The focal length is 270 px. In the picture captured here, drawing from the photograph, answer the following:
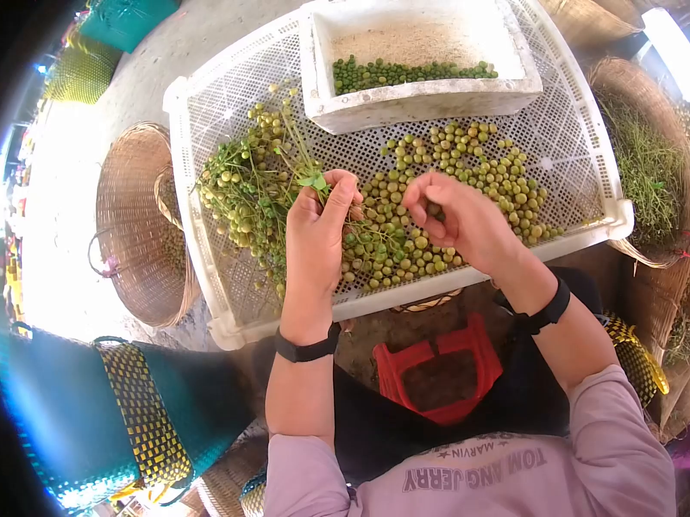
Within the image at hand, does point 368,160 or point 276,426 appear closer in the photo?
point 276,426

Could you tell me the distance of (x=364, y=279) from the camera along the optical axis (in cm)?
42.1

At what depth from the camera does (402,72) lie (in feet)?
1.143

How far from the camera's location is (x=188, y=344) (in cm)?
119.6

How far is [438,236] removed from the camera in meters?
0.267

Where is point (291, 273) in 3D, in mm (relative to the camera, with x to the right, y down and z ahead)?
(-52, 15, 254)

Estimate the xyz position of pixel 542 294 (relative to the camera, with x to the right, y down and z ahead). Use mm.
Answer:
(198, 35, 212)

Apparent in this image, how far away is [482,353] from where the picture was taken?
2.121ft

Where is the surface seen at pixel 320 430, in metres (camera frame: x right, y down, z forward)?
(-0.042, 0.229, 0.302)

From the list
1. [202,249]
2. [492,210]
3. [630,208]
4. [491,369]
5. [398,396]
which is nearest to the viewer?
[492,210]

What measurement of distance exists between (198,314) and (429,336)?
107.1 centimetres

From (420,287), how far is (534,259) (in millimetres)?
179

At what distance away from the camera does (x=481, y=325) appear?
784 mm

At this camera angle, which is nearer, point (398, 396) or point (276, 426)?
point (276, 426)

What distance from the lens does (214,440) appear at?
2.552 ft

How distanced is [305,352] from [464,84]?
36.3cm

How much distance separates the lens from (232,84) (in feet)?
1.439

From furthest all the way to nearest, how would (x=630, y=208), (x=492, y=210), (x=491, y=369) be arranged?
(x=491, y=369)
(x=630, y=208)
(x=492, y=210)

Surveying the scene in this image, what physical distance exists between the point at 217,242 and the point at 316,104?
32.7 centimetres

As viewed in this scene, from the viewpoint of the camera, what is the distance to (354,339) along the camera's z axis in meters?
0.926

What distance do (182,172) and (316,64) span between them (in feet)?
1.132

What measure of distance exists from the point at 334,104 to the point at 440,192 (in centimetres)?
18.4
